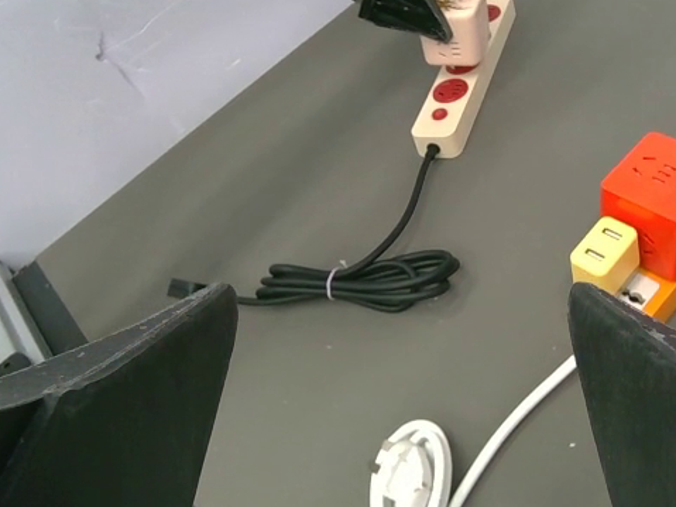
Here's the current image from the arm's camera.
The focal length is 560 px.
lateral delta fingertips to the yellow adapter at (x=607, y=247)
Answer: Close to 0.119 m to the right.
What's the distance to the yellow adapter at (x=607, y=247) from the camera position?
Answer: That's 0.333 m.
